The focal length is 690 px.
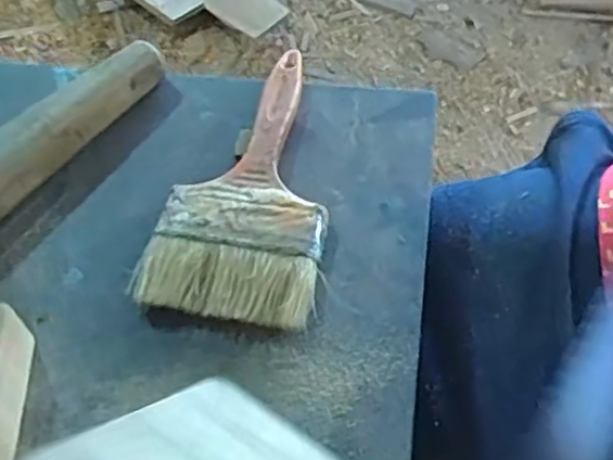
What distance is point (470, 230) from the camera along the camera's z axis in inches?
16.04

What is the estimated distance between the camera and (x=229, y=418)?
287 millimetres

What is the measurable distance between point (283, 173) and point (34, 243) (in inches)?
5.71

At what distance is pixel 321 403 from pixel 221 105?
0.203 m

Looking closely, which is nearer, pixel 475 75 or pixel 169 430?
pixel 169 430

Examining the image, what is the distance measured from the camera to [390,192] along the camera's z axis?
1.273 feet

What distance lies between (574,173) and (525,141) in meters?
1.020

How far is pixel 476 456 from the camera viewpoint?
0.353m

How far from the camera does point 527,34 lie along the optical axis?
156.7 centimetres

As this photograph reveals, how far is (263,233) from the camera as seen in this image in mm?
361

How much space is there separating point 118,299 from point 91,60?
1440 mm

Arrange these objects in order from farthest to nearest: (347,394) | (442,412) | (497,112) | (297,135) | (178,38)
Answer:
(178,38), (497,112), (297,135), (442,412), (347,394)

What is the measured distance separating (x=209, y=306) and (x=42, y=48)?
1528 millimetres

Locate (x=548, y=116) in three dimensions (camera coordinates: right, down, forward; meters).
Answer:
(0.500, -0.234, 1.422)

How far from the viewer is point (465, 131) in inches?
55.49

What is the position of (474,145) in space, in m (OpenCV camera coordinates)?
(0.339, -0.170, 1.387)

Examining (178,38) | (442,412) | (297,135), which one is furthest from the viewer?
(178,38)

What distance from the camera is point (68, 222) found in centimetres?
39.0

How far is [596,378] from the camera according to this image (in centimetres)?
34.7

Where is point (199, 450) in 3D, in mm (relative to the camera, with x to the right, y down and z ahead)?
(-41, 84, 263)

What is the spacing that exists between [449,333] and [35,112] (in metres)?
0.268

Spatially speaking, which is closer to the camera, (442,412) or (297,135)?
(442,412)

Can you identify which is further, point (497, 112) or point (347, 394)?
point (497, 112)
